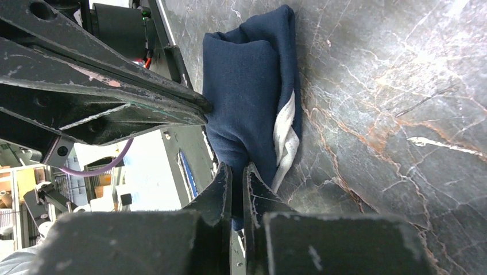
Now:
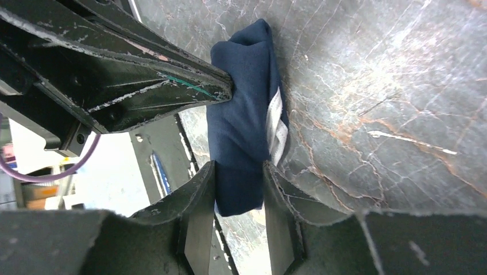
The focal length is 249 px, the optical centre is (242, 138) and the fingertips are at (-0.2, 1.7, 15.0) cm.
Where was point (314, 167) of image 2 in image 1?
[339, 178]
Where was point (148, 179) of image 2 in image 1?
[177, 177]
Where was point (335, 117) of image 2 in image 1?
[365, 117]
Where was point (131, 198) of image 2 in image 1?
[164, 193]
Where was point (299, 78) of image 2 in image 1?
[320, 70]
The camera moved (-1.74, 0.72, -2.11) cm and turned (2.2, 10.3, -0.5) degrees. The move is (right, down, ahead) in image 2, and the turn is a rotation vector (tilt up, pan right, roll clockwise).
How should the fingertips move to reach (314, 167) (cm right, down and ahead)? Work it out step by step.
Match in image 1: (339, 178)
Lens distortion: small
Corrected for the turn = (339, 178) rotated by (-2.2, -10.3, 0.5) degrees = (290, 186)
Shift in x = 290 - 314 = -24 px
Pixels from centre = 290 - 242 = 48 px
Depth = (focal length * move right - pixels from centre * move ahead) / shift = (249 * (-1.74) - 48 * (-2.11)) / (-24) = (-433.26 - (-101.28)) / (-24) = -331.98 / (-24) = 13.8 cm
Right of the camera = (x - centre x) * depth / focal length = (314 - 242) * 13.8 / 249 = 4.0 cm
Down from the camera = (y - centre y) * depth / focal length = (167 - 138) * 13.8 / 249 = 1.6 cm
From the fingertips = (right, down, depth) - fingertips = (4.0, 1.6, 13.8) - (-0.2, 1.7, 15.0) = (4.2, -0.1, -1.2) cm
Between the fingers? maybe
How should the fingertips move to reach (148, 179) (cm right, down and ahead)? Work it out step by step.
Match in image 1: (177, 177)
Lens distortion: small
Corrected for the turn = (177, 177) rotated by (-2.2, -10.3, 0.5) degrees = (125, 189)
Shift in x = 125 - 148 = -23 px
Pixels from centre = 125 - 242 = -117 px
Depth = (focal length * move right - pixels from centre * move ahead) / shift = (249 * (-1.74) - (-117) * (-2.11)) / (-23) = (-433.26 - 246.87) / (-23) = -680.13 / (-23) = 29.6 cm
Right of the camera = (x - centre x) * depth / focal length = (148 - 242) * 29.6 / 249 = -11.2 cm
Down from the camera = (y - centre y) * depth / focal length = (179 - 138) * 29.6 / 249 = 4.9 cm
From the fingertips = (right, down, depth) - fingertips = (-11.2, 4.9, 29.6) - (-0.2, 1.7, 15.0) = (-11.0, 3.2, 14.6) cm
Between the fingers? no
